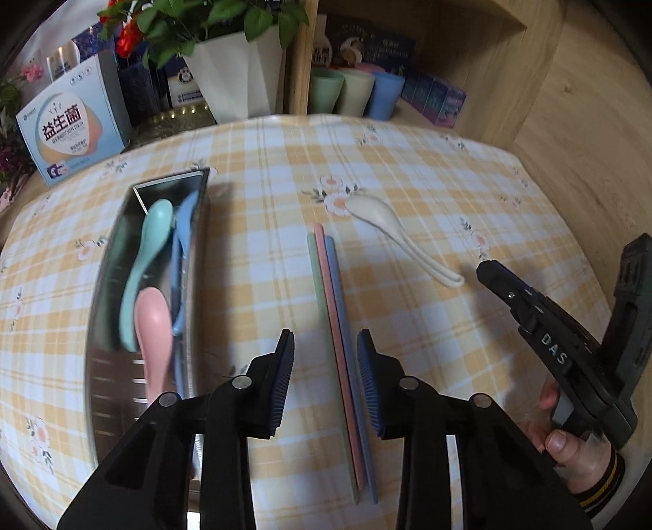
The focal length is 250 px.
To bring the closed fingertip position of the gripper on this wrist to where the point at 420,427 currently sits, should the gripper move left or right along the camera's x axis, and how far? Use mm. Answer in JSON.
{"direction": "right", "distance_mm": 27}

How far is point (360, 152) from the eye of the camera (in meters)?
0.327

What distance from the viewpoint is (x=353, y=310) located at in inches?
7.81

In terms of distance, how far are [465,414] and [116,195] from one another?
402 mm

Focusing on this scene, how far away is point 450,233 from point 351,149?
183mm

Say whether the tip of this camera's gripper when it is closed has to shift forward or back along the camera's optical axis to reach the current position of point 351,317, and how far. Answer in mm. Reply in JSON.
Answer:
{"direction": "forward", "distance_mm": 64}

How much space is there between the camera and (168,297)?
182 millimetres

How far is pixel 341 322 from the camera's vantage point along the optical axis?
0.191 metres

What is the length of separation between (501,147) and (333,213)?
21.51 inches

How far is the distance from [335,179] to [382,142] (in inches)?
5.63

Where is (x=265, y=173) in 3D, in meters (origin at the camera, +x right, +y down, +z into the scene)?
(-0.071, -0.117, 0.278)

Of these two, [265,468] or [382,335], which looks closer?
[265,468]

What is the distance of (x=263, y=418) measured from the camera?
0.065 m

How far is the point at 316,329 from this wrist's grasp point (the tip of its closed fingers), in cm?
5.7

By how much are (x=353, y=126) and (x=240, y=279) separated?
0.305 m

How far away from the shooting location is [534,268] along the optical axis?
0.837 feet

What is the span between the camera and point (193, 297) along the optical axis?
146 mm

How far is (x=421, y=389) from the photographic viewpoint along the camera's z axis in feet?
0.238

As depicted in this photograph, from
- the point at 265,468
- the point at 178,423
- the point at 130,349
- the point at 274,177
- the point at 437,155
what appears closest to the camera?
the point at 178,423

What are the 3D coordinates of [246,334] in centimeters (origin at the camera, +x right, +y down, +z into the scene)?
(-5.8, 4.8, 17.7)

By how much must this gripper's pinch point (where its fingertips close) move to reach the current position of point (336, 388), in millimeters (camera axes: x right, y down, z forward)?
(9, 48, 33)

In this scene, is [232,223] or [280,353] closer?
[280,353]

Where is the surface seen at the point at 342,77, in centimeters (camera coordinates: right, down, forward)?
(3.1, -33.4, 33.7)

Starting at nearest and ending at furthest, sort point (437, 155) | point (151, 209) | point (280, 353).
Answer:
point (280, 353) → point (151, 209) → point (437, 155)

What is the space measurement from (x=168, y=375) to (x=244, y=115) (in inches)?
14.89

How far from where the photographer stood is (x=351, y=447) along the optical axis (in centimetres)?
14.1
